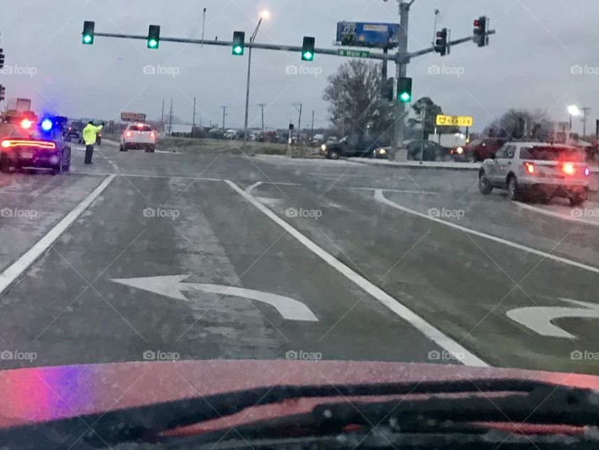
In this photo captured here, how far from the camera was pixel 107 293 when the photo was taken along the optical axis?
8.55 m

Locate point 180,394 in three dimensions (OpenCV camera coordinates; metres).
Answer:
(-0.47, 0.67, 3.24)

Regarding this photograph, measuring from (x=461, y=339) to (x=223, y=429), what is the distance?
191 inches

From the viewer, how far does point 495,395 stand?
3322 mm

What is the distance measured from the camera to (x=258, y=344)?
22.2ft

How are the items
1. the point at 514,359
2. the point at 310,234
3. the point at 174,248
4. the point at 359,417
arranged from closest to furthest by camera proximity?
the point at 359,417 < the point at 514,359 < the point at 174,248 < the point at 310,234

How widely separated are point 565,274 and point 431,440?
928cm

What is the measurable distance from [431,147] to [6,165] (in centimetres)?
3734

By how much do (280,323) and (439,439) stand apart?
15.9ft

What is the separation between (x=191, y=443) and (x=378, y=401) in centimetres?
86

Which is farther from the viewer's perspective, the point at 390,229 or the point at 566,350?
the point at 390,229

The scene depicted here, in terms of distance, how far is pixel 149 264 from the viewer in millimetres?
10548

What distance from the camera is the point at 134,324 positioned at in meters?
7.23

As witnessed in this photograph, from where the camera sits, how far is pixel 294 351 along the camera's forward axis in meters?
6.61

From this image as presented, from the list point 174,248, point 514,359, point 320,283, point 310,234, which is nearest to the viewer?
point 514,359

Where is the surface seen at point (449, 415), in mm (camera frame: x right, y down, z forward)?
(558, 710, 3067)

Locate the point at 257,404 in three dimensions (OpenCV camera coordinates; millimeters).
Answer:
(-162, 691, 3157)

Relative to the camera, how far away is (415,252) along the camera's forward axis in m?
12.9

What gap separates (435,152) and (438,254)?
4607 centimetres

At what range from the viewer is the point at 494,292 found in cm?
976

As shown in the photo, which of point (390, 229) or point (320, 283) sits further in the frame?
point (390, 229)

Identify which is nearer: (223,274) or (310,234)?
(223,274)

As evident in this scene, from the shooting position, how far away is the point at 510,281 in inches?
420
